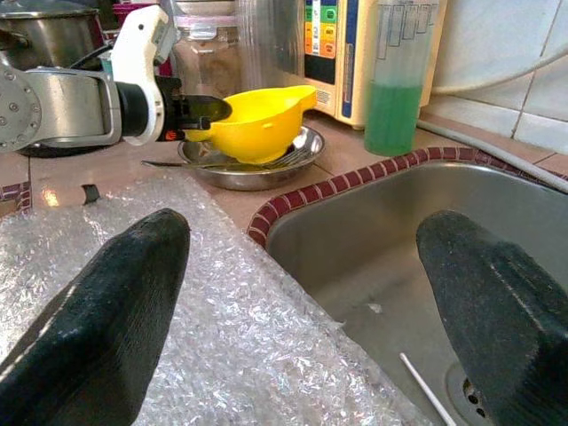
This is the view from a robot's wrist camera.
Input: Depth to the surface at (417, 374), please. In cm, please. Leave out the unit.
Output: 35.5
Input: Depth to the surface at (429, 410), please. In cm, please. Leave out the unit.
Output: 32.9
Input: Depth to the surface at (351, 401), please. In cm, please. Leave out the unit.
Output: 14.6
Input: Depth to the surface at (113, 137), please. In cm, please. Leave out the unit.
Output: 28.6
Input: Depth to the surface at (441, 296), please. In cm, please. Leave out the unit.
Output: 8.8
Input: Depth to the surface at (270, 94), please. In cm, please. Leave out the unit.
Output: 40.8
